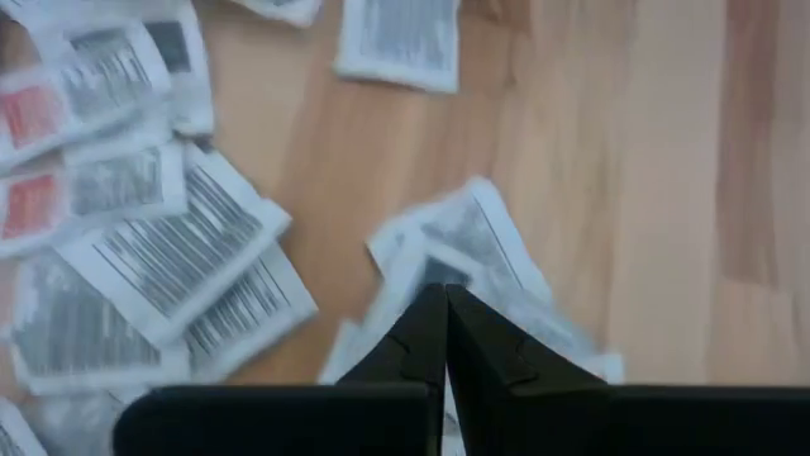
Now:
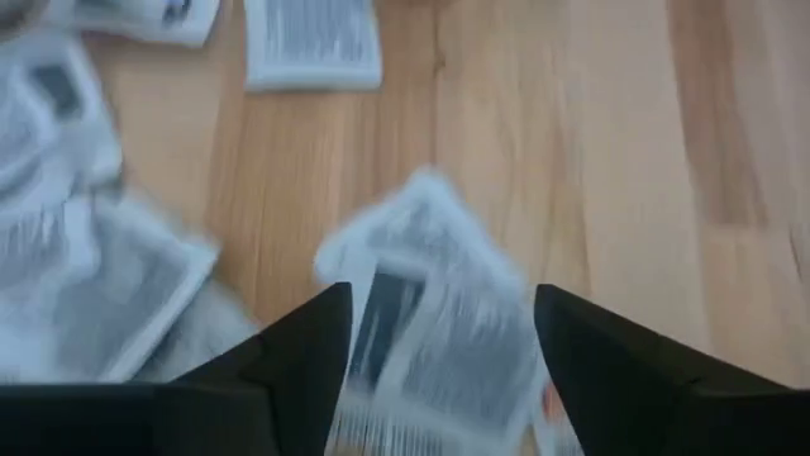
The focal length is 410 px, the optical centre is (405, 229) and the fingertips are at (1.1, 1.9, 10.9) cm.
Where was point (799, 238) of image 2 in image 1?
[800, 306]
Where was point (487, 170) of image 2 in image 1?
[536, 188]
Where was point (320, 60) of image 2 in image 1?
[407, 58]
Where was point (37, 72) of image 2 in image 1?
[148, 28]
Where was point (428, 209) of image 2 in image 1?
[478, 214]
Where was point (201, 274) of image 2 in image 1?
[272, 237]
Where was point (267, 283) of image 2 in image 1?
[326, 256]
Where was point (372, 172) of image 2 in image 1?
[434, 171]
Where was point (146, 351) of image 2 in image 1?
[212, 297]
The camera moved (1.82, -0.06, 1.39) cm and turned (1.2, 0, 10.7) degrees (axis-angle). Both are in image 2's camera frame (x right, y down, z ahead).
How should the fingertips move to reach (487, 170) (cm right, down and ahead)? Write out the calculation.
Same point in image 1: (536, 188)
Lens distortion: small
Corrected for the turn = (536, 188) rotated by (-1.2, 0, -10.7) degrees = (527, 173)
Parallax in x = 527 − 487 = 40 px
Pixels from centre = 527 − 405 = 122 px
Depth = (focal length × move right − pixels from centre × move ahead) ÷ parallax = (410 × 1.82 − 122 × 1.39) ÷ 40 = (746.2 − 169.58) ÷ 40 = 576.62 ÷ 40 = 14.4 cm
Right of the camera = (x − centre x) × depth ÷ focal length = (487 − 405) × 14.4 ÷ 410 = 2.9 cm
Down from the camera = (y − centre y) × depth ÷ focal length = (170 − 229) × 14.4 ÷ 410 = -2.1 cm
From the fingertips = (right, down, depth) − fingertips = (2.9, -2.1, 14.4) − (1.1, 1.9, 10.9) = (1.8, -4.0, 3.5) cm
Between the fingers? no
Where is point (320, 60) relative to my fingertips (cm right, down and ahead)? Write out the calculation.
Same point in image 1: (407, 58)
Lens distortion: small
Corrected for the turn = (407, 58) rotated by (-1.2, 0, -10.7) degrees = (376, 71)
Parallax in x = 376 − 320 = 56 px
Pixels from centre = 376 − 405 = -29 px
Depth = (focal length × move right − pixels from centre × move ahead) ÷ parallax = (410 × 1.82 − (-29) × 1.39) ÷ 56 = (746.2 − (-40.31)) ÷ 56 = 786.51 ÷ 56 = 14.0 cm
Right of the camera = (x − centre x) × depth ÷ focal length = (320 − 405) × 14.0 ÷ 410 = -2.9 cm
Down from the camera = (y − centre y) × depth ÷ focal length = (60 − 229) × 14.0 ÷ 410 = -5.8 cm
From the fingertips = (right, down, depth) − fingertips = (-2.9, -5.8, 14.0) − (1.1, 1.9, 10.9) = (-4.0, -7.7, 3.1) cm
Between the fingers? no
